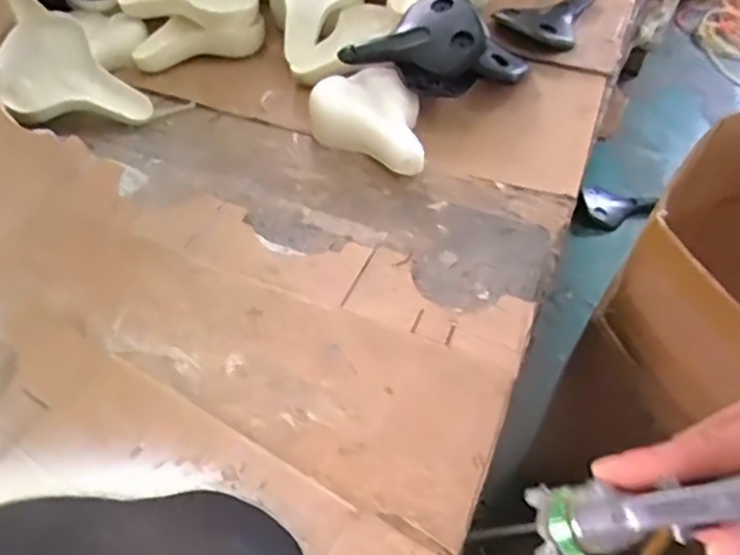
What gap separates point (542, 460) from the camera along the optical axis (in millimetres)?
1385

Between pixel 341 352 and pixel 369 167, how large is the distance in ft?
1.354

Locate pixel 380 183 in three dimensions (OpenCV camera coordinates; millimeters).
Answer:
(18, -155, 1096)

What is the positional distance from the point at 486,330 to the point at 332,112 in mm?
484

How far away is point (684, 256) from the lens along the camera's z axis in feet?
2.958

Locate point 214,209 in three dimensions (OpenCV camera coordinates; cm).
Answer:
(-23.9, -10.5, 101.7)

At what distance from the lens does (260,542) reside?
67.9 centimetres

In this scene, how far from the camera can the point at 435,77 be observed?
1187 mm

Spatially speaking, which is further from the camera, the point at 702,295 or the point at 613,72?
the point at 613,72

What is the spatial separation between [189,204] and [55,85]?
1.176 feet

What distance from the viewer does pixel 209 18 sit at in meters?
1.258

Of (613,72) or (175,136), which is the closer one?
(175,136)

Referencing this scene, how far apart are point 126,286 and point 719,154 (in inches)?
40.35

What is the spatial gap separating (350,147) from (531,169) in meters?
0.321

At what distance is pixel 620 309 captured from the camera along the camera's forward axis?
106.2 cm

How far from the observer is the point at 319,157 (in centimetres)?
114.6

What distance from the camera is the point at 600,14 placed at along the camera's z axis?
1449mm

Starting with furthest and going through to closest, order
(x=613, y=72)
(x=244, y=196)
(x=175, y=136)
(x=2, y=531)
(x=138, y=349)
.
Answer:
(x=613, y=72), (x=175, y=136), (x=244, y=196), (x=138, y=349), (x=2, y=531)

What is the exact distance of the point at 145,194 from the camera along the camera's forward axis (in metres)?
1.039

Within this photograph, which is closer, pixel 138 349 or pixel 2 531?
pixel 2 531

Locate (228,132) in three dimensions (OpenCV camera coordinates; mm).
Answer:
(-253, -258, 1178)

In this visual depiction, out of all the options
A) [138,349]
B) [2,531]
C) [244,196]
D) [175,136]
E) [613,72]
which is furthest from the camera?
[613,72]

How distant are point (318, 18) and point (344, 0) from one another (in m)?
0.063
